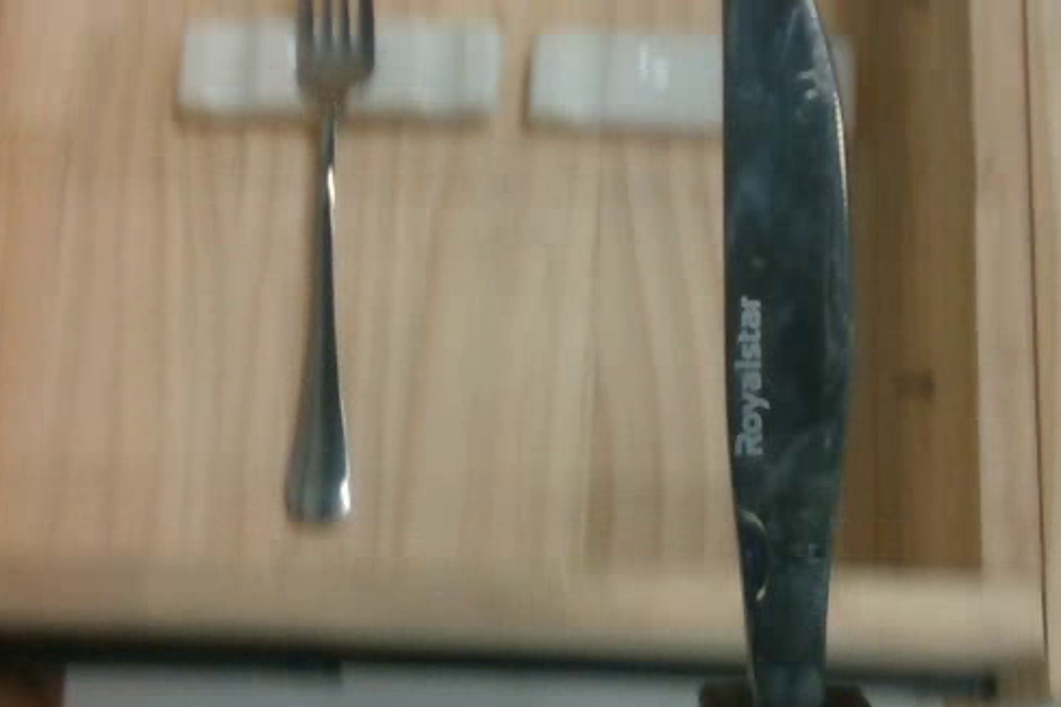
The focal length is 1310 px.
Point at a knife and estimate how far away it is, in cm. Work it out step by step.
Position in the image: (785, 135)
Edge pixels: (729, 395), (847, 393)
Apparent span = √((847 - 729)² + (395 - 393)²) = 118 px
True span ≈ 1.4 cm
Depth = focal length × true span / apparent span = 1310 × 1.4 / 118 = 15.5 cm
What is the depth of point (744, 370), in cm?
16.2
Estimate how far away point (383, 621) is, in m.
0.36
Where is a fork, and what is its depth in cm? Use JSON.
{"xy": [335, 53], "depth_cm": 46.8}
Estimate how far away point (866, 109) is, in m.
0.47
